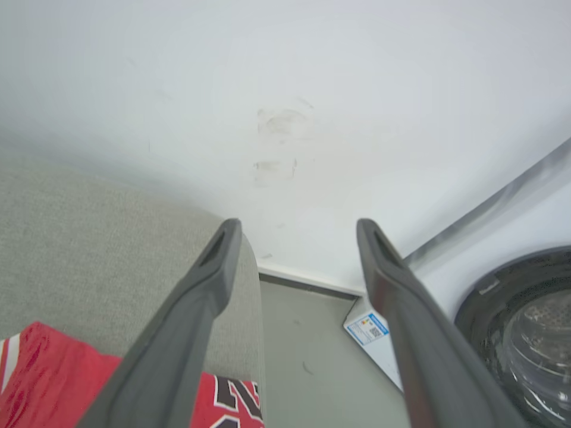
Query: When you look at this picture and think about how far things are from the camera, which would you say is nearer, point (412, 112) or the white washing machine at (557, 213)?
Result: Point (412, 112).
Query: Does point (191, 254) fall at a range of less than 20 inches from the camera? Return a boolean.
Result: True
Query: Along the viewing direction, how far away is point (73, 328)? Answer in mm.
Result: 249 millimeters.
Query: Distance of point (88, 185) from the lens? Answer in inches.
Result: 14.3 inches.
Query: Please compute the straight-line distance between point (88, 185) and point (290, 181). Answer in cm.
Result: 33.8 centimeters.
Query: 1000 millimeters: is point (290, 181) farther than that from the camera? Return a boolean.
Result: False
